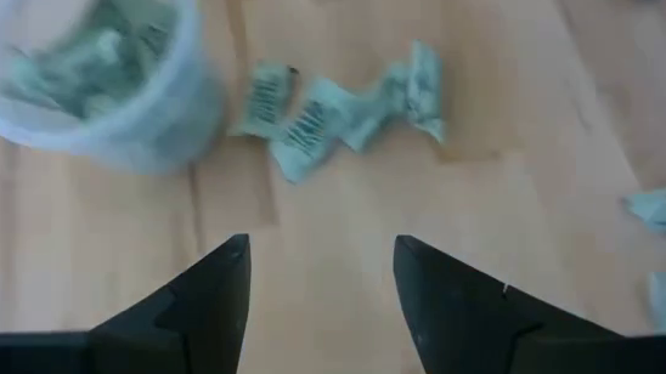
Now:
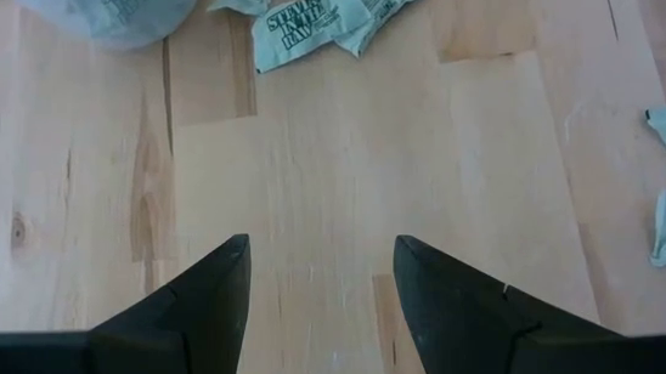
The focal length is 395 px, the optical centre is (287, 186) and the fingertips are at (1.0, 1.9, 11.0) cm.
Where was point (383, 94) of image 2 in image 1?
[389, 192]
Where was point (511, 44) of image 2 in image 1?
[497, 146]
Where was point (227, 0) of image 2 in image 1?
[246, 126]
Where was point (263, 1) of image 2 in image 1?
[277, 124]
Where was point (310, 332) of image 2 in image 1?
out of view
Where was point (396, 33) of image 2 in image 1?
[397, 142]
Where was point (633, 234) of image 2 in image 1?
[629, 306]
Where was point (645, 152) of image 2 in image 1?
[631, 233]
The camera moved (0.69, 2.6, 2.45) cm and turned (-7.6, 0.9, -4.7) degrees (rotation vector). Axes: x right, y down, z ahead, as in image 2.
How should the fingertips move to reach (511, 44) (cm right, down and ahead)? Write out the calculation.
Same point in image 1: (497, 146)
Lens distortion: small
Without the rotation = (497, 146) rotated by (7.6, -0.9, 4.7) degrees = (498, 110)
Disparity in y = 110 - 44 = 66 px
Pixels from centre = 110 - 186 = -76 px
Depth = (focal length * move down - pixels from centre * move ahead) / disparity = (395 * 2.6 - (-76) * 2.45) / 66 = (1027 - (-186.2)) / 66 = 1213.2 / 66 = 18.4 cm
Right of the camera = (x - centre x) * depth / focal length = (511 - 287) * 18.4 / 395 = 10.4 cm
Down from the camera = (y - centre y) * depth / focal length = (44 - 186) * 18.4 / 395 = -6.6 cm
From the fingertips = (right, down, depth) - fingertips = (10.4, -6.6, 18.4) - (1.0, 1.9, 11.0) = (9.4, -8.5, 7.4) cm
Is that point where the fingertips would close? no
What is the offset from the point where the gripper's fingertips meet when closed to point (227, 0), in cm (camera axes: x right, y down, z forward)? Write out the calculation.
Same point in image 1: (246, 126)
Lens distortion: small
Without the rotation = (246, 126) rotated by (7.6, -0.9, 4.7) degrees = (246, 67)
Disparity in y = 67 - 0 = 67 px
Pixels from centre = 67 - 186 = -119 px
Depth = (focal length * move down - pixels from centre * move ahead) / disparity = (395 * 2.6 - (-119) * 2.45) / 67 = (1027 - (-291.55)) / 67 = 1318.55 / 67 = 19.7 cm
Right of the camera = (x - centre x) * depth / focal length = (227 - 287) * 19.7 / 395 = -3.0 cm
Down from the camera = (y - centre y) * depth / focal length = (0 - 186) * 19.7 / 395 = -9.3 cm
From the fingertips = (right, down, depth) - fingertips = (-3.0, -9.3, 19.7) - (1.0, 1.9, 11.0) = (-4.0, -11.2, 8.7) cm
Is that point where the fingertips would close? no
